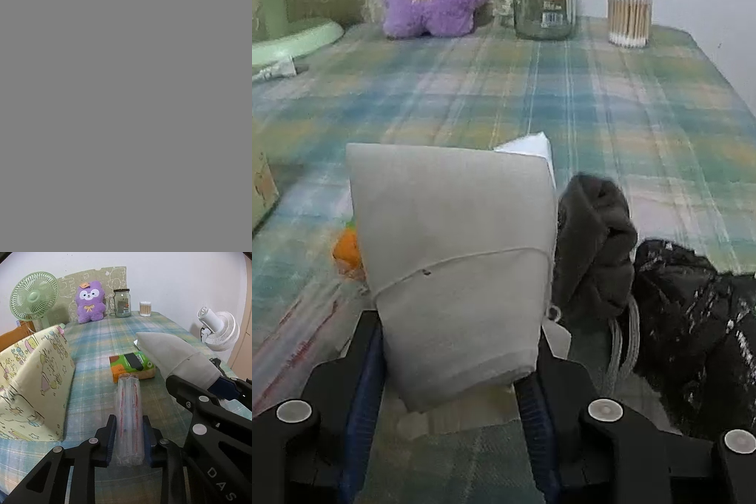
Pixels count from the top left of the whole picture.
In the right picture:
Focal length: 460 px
- Can I get the width of the folded grey cloth at [456, 252]? Give it in m. Round it.
= 0.05
- I'd like the distance from the camera to the folded grey cloth at [456, 252]. Give it in m. Round it.
= 0.11
